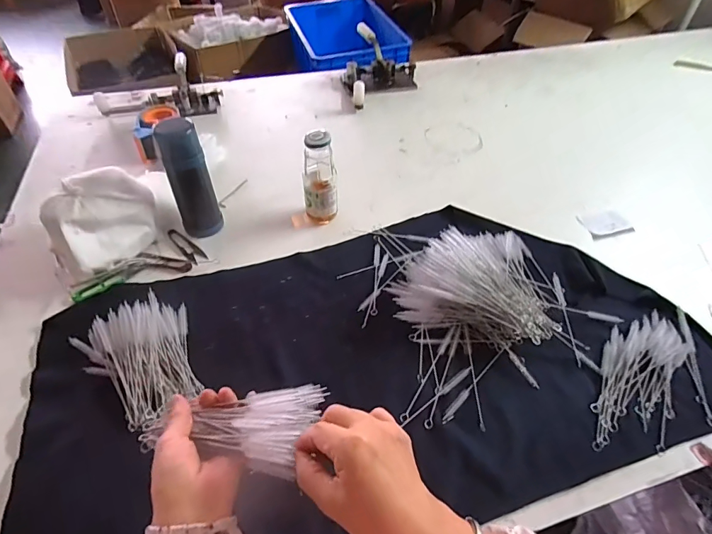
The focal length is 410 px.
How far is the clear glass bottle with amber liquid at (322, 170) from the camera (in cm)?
74.2
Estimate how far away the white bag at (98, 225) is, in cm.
66.6
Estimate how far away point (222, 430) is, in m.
0.35
